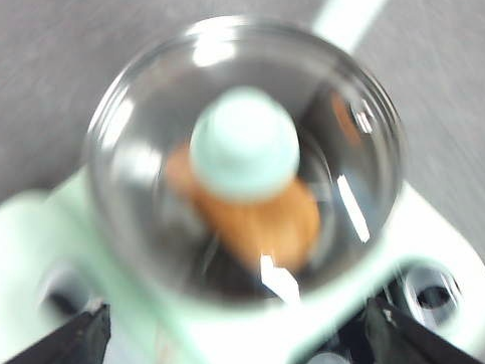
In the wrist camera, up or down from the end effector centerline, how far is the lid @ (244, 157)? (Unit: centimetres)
Up by 2.3 cm
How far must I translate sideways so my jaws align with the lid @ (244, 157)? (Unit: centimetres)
Right by 0.1 cm
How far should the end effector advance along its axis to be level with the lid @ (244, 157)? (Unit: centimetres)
8.1 cm
